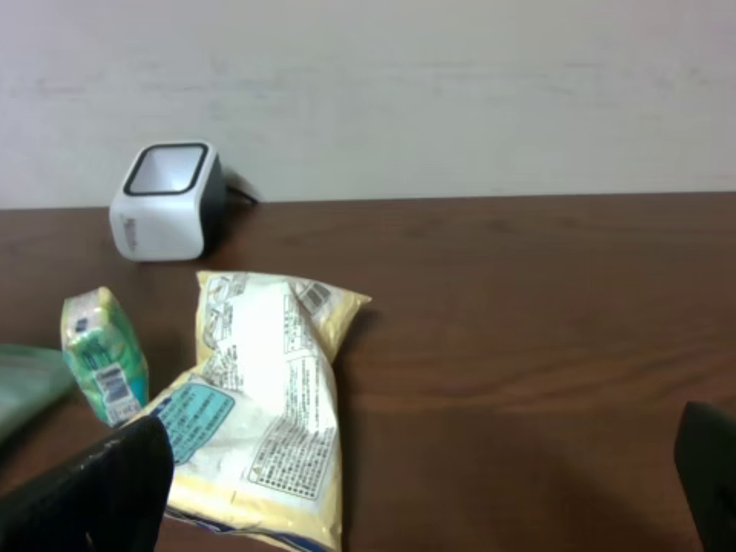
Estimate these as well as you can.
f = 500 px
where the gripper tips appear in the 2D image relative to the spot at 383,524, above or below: Above.
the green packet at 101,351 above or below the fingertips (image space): Above.
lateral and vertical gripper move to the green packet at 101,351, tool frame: Left by 7.1 inches and down by 3.5 inches.
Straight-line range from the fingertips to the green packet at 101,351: 10.3 inches.
